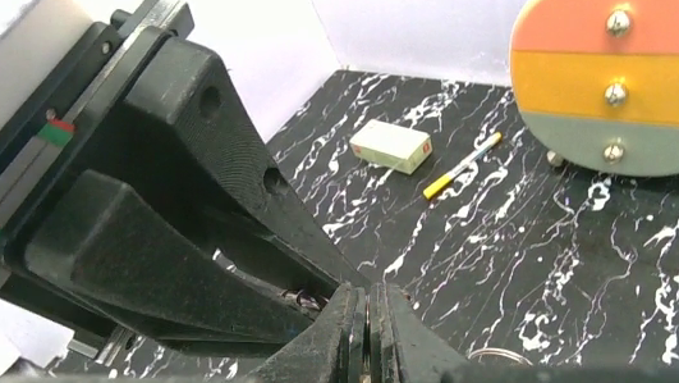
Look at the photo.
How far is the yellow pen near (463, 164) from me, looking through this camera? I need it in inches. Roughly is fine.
27 in
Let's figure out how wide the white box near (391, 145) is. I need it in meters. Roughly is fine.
0.06 m
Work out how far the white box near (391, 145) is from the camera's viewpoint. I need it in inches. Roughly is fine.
28 in
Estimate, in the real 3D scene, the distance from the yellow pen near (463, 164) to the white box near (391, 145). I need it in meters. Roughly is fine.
0.11 m
